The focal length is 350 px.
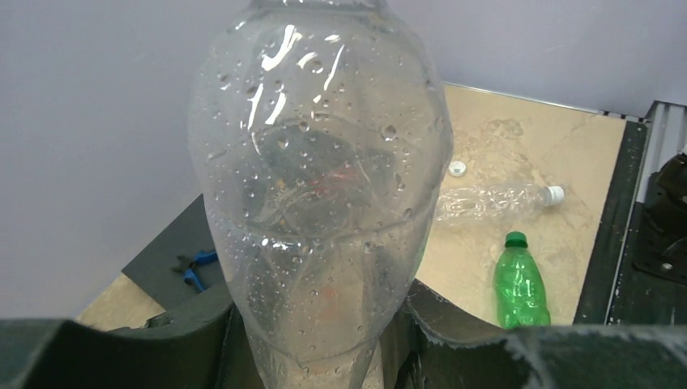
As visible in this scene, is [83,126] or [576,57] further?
[576,57]

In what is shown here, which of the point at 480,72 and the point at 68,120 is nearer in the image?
the point at 68,120

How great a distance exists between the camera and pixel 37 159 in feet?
1.646

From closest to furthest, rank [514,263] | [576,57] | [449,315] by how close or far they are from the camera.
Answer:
[449,315] → [514,263] → [576,57]

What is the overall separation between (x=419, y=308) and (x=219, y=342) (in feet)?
0.146

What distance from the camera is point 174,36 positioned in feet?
1.960

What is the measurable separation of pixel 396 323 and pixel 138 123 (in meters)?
0.652

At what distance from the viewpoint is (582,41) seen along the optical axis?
669 mm

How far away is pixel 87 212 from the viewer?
0.577m

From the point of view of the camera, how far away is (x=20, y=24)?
0.445 meters

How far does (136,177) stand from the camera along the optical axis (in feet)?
2.047

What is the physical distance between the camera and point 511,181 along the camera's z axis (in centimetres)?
62.7

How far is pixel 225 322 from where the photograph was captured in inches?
2.92

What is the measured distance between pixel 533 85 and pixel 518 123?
0.127 meters

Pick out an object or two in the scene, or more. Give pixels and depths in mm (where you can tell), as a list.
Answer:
- loose white cap (458, 168): 669 mm
- clear bottle (325, 186)
- dark mat (162, 259): 595 mm

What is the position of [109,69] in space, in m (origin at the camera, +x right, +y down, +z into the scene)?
(-0.369, -0.196, 0.536)

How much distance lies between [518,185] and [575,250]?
0.431 feet

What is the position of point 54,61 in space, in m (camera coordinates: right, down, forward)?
(-0.410, -0.187, 0.483)
